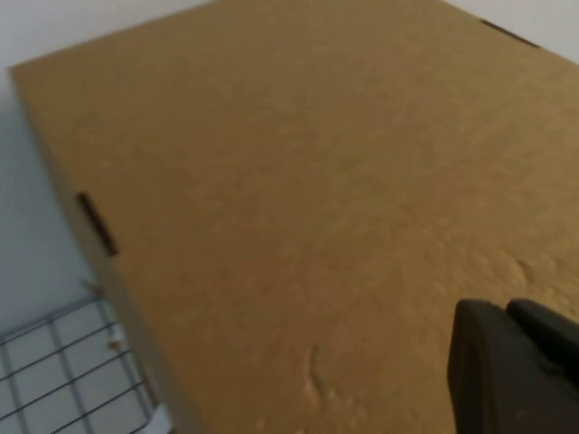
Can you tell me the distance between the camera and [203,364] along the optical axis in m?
0.200

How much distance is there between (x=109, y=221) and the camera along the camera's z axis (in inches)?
10.01

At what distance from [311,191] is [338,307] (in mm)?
68

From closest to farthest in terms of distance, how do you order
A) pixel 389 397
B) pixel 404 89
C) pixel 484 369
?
1. pixel 484 369
2. pixel 389 397
3. pixel 404 89

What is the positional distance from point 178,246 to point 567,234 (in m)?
0.166

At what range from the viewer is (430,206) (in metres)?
0.249

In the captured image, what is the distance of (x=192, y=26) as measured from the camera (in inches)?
15.16

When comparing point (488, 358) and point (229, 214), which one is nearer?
point (488, 358)

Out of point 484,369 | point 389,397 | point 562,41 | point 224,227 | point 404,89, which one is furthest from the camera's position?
point 562,41

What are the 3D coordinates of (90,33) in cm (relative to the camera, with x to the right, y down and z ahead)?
(-13.3, -13.1, 37.9)

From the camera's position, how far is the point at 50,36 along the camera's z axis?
1.202 feet

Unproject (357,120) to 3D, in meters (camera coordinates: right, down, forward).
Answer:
(0.040, -0.056, 0.298)

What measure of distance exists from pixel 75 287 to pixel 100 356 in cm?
7.0

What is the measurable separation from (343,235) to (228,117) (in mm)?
109

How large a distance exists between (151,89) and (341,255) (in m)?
0.172

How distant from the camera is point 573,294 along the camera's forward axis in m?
0.212

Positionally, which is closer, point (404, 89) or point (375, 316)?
point (375, 316)

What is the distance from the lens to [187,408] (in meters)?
0.193

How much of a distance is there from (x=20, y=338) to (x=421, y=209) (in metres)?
0.437

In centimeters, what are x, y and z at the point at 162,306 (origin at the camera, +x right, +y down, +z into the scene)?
(-4.8, 3.3, 21.9)

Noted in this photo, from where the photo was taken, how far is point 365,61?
1.116 ft

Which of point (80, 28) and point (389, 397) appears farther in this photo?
point (80, 28)

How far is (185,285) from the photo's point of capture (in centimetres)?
22.6
